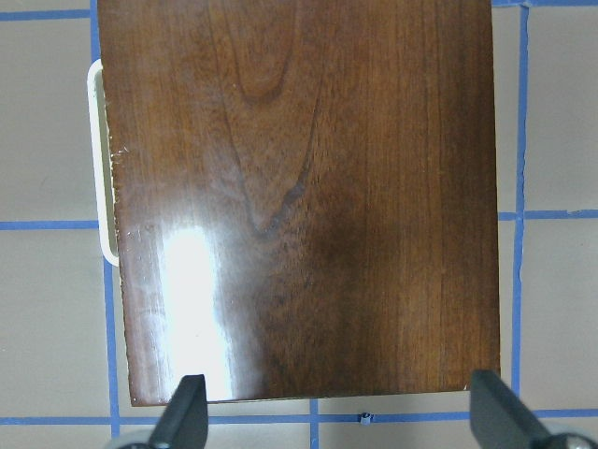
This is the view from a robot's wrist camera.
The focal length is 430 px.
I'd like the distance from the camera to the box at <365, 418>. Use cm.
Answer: I'd estimate 52.1 cm.
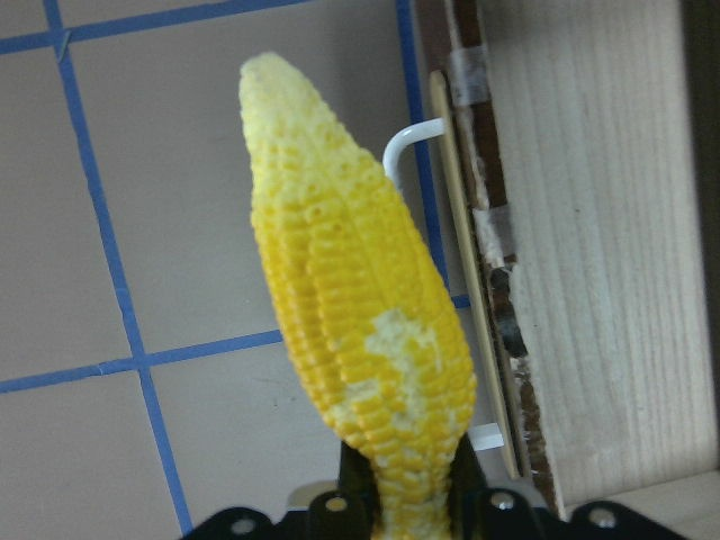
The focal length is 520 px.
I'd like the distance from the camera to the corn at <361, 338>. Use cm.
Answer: I'd estimate 11.9 cm.
